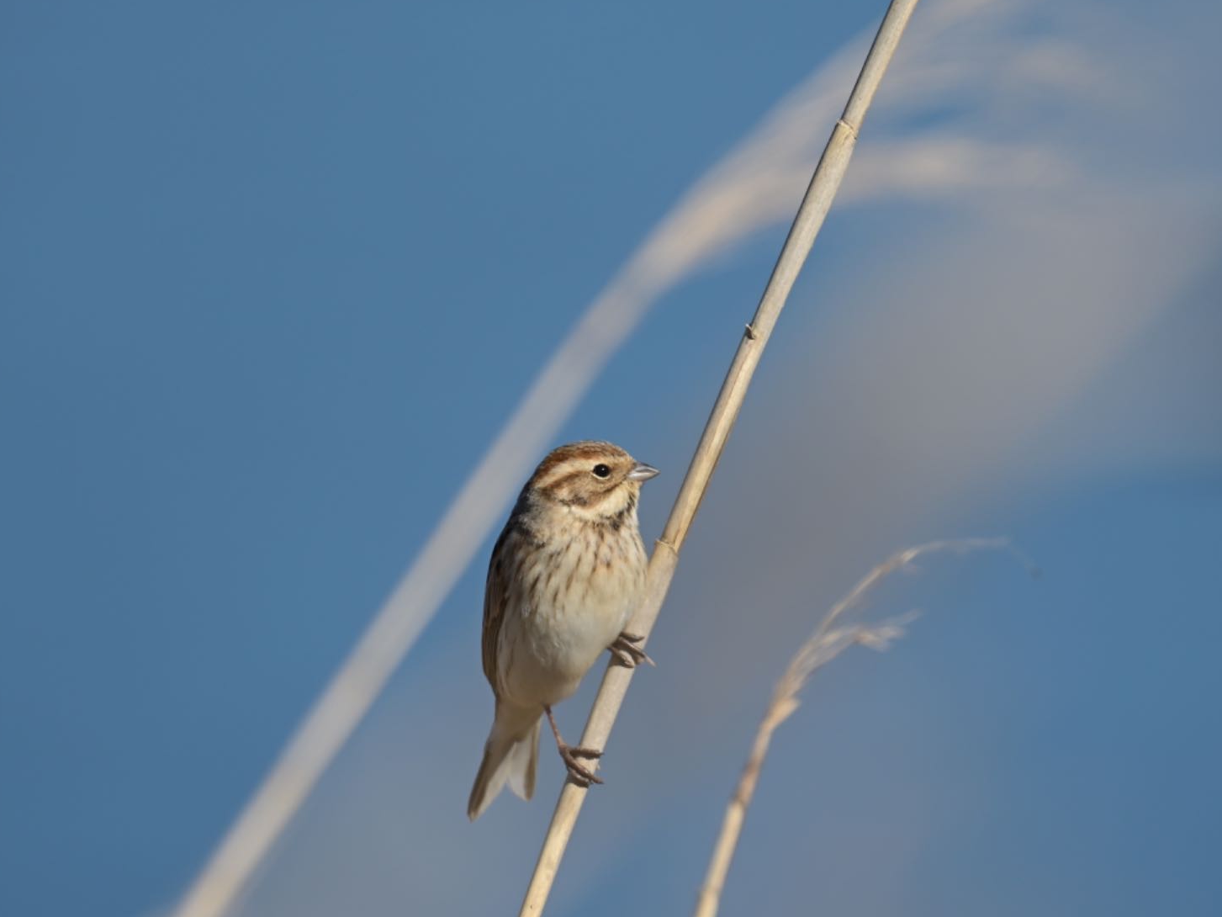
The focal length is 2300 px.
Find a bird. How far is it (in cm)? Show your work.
Pixel: (558, 604)
Edge pixels: (476, 818), (600, 442)
Apparent size = √((600 − 476)² + (818 − 442)²) = 396 px
True size ≈ 13.5 cm
Depth = focal length × true size / apparent size = 2300 × 13.5 / 396 = 78.4 cm
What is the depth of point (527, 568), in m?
0.790
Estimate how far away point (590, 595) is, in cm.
76.9
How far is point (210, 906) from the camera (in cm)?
57.4
